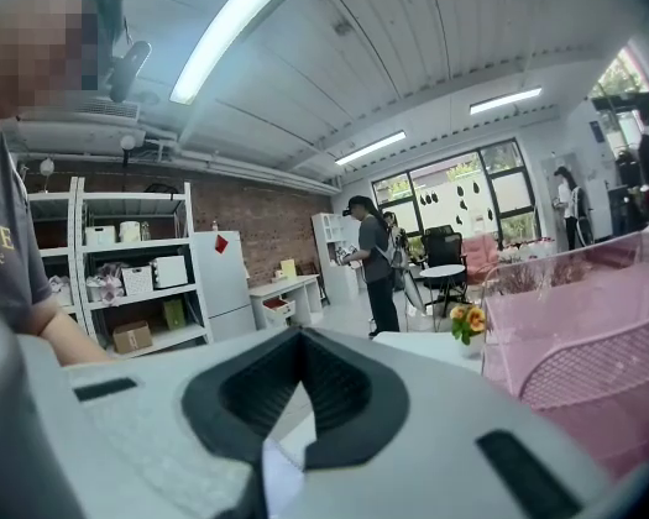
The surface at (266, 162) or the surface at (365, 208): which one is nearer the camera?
The surface at (365, 208).
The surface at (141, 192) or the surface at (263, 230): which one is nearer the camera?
The surface at (141, 192).
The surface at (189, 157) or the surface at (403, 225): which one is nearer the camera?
The surface at (189, 157).
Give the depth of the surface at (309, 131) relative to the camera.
About 2.42 m.
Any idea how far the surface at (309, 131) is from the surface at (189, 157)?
About 1.75 m.
